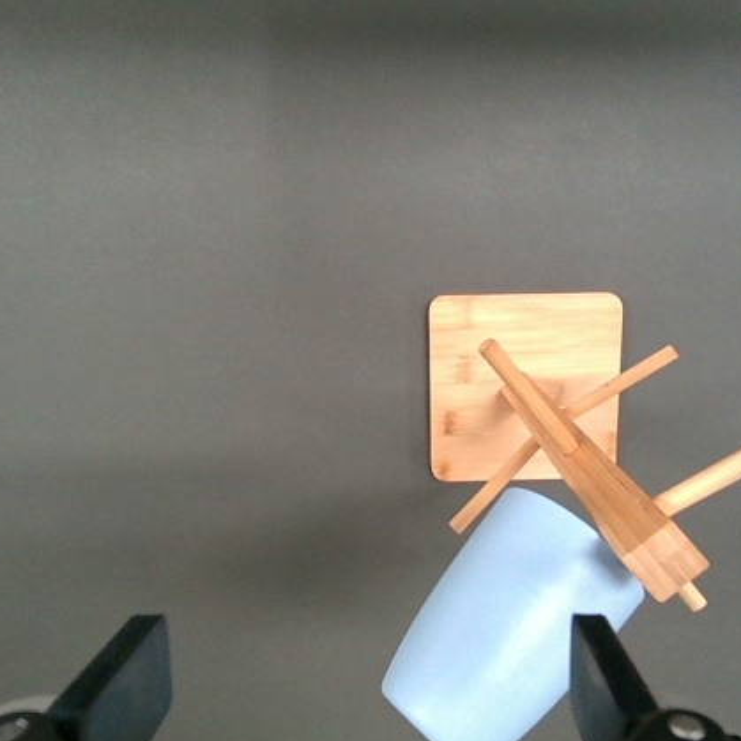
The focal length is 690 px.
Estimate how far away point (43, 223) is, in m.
0.560
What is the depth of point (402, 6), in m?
0.531
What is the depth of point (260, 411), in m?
0.591
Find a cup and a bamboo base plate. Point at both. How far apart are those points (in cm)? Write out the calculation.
Cup: pixel (480, 664), depth ≈ 27.3 cm
Bamboo base plate: pixel (563, 336), depth ≈ 57.1 cm
Difference across the image ≈ 18.8 cm
Depth difference = 57.1 − 27.3 = 29.8 cm
Straight-line distance = √(difference across the image² + depth difference²) = √(18.8² + 29.8²) = 35.2 cm
